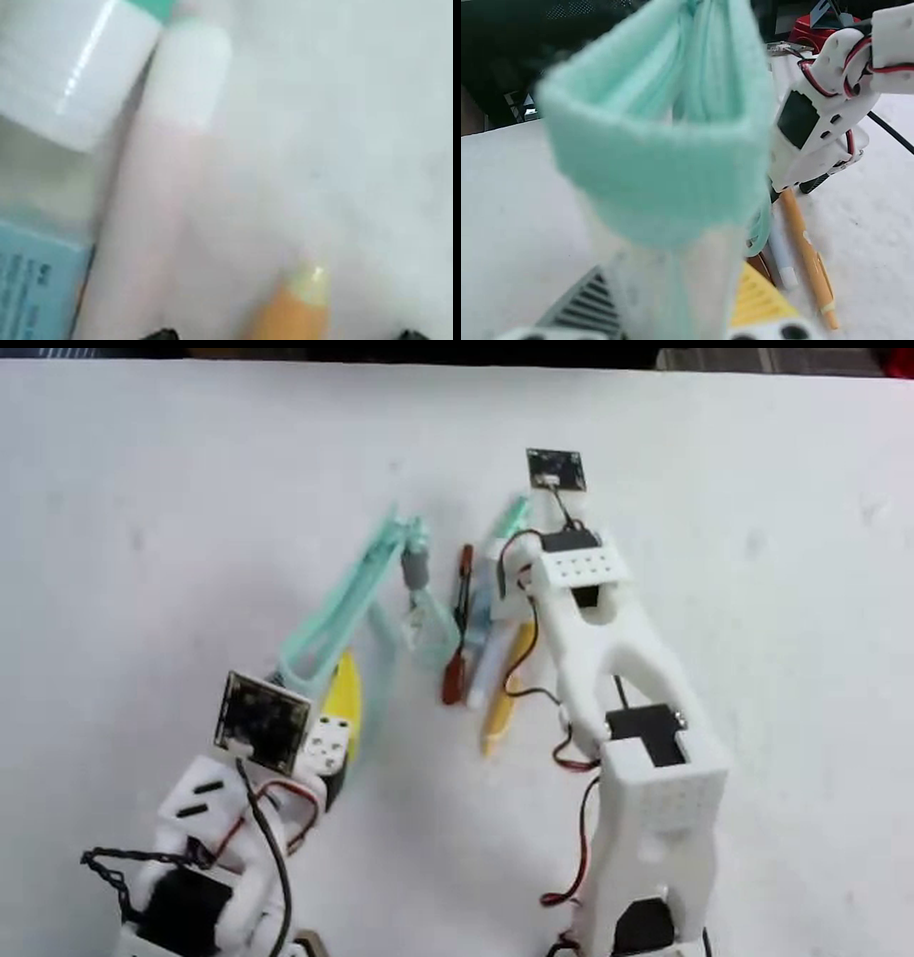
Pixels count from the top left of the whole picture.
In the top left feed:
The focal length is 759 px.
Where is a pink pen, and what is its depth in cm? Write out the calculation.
Location: (146, 197)
Edge pixels: (111, 194), (183, 214)
Apparent span = √((183 - 111)² + (214 - 194)²) = 75 px
Real span ≈ 1.3 cm
Distance from the camera = focal length · real span / apparent span = 759 · 1.3 / 75 = 13.2 cm
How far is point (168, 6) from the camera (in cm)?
12.7
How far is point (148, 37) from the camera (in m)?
0.126
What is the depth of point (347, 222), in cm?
13.7
